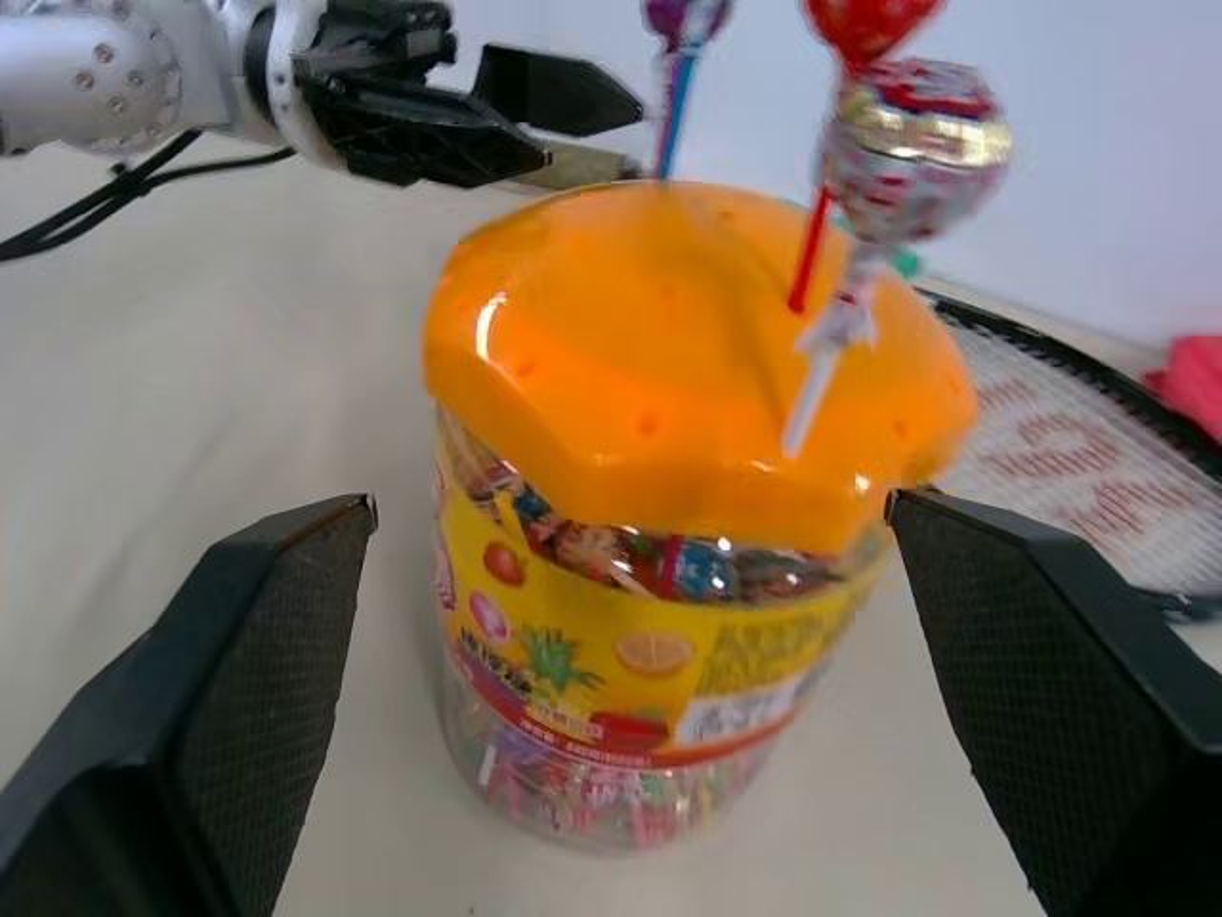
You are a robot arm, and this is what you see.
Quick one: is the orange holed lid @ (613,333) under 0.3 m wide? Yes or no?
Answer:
Yes
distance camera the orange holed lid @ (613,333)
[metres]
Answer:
0.169 m.
